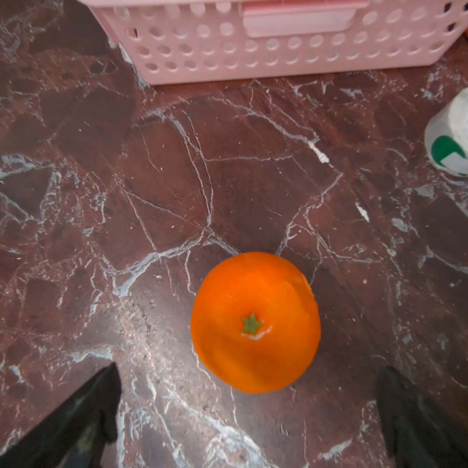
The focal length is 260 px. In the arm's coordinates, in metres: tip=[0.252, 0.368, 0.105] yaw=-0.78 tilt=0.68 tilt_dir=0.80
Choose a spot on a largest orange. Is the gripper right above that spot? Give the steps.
Largest orange: pixel (256, 317)
Going straight down, the gripper lands at: (247, 354)
Offset right in the image: about 0.004 m
Offset up in the image: about 0.017 m
Image right, in the arm's axes = (cos(yaw), sin(yaw)) = (cos(-0.78), sin(-0.78)) = (0.711, -0.703)
Image up, in the arm's axes = (-sin(yaw), cos(yaw)) = (0.703, 0.711)
Move = offset right * image right + offset up * image up = 0.004 * (0.711, -0.703) + 0.017 * (0.703, 0.711) = (0.015, 0.009) m
New position = tip + move = (0.252, 0.368) + (0.015, 0.009) = (0.267, 0.377) m
Distance to move = sqrt(0.015^2 + 0.009^2) = 0.017 m
Lined up (within 0.02 m)? 0.017 < 0.02, so yes
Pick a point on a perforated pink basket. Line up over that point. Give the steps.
Perforated pink basket: pixel (183, 41)
Going straight down, the gripper lands at: (247, 354)
Offset right in the image: about -0.046 m
Offset up in the image: about 0.184 m
Image right, in the arm's axes = (cos(yaw), sin(yaw)) = (cos(-0.78), sin(-0.78)) = (0.711, -0.703)
Image up, in the arm's axes = (-sin(yaw), cos(yaw)) = (0.703, 0.711)
Move = offset right * image right + offset up * image up = -0.046 * (0.711, -0.703) + 0.184 * (0.703, 0.711) = (0.097, 0.163) m
New position = tip + move = (0.252, 0.368) + (0.097, 0.163) = (0.349, 0.531) m
Distance to move = sqrt(0.097^2 + 0.163^2) = 0.190 m
Lined up before the move (within 0.02 m)? 0.190 >= 0.02, so no
